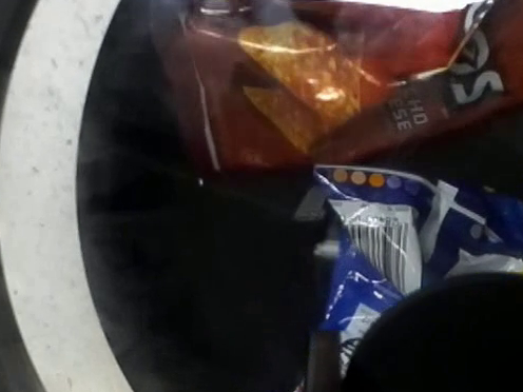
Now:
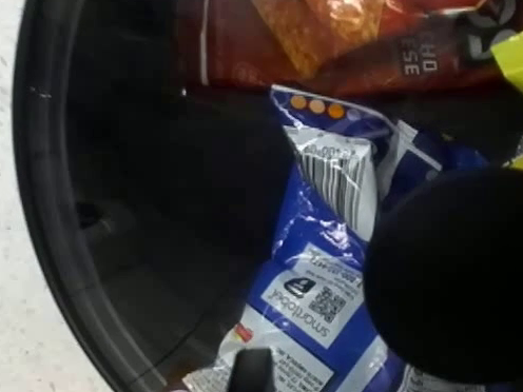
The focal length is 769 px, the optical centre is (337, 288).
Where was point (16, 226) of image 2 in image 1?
[50, 223]
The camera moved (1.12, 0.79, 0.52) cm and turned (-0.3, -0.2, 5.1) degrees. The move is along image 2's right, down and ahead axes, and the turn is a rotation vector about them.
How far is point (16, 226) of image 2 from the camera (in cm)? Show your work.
Match in image 1: (50, 223)
Lens distortion: small
Without the rotation = (50, 223) rotated by (0.3, 0.2, -5.1) degrees = (48, 245)
Shift in x = 48 − 16 = 32 px
Pixels from centre = 48 − 337 = -289 px
Depth = (focal length × move right − pixels from centre × move ahead) ÷ shift = (769 × 1.12 − (-289) × 0.52) ÷ 32 = (861.28 − (-150.28)) ÷ 32 = 1011.56 ÷ 32 = 31.6 cm
